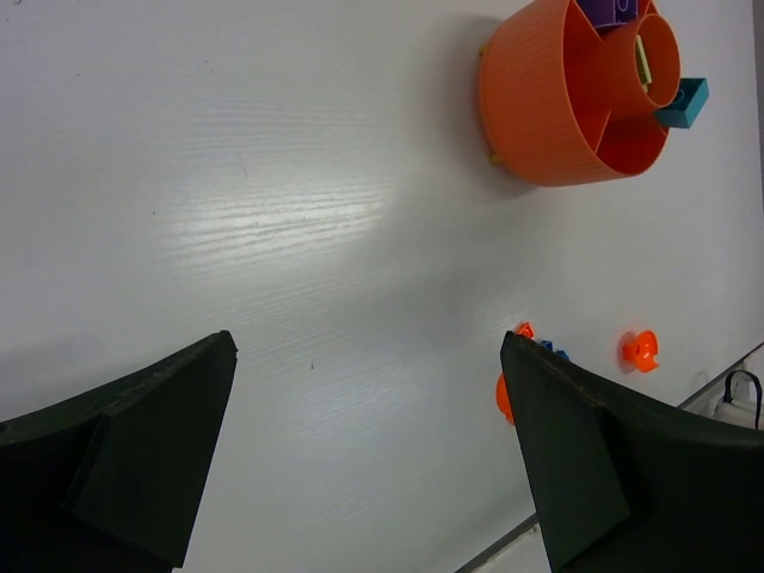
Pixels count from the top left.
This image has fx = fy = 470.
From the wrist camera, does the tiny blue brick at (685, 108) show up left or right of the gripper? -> Right.
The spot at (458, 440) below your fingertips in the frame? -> Yes.
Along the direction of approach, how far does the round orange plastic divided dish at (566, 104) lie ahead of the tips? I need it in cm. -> About 20.4 centimeters.
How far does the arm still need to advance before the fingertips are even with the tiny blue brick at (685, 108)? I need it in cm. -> About 23.8 centimeters.
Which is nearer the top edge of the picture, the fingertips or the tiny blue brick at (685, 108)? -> The tiny blue brick at (685, 108).
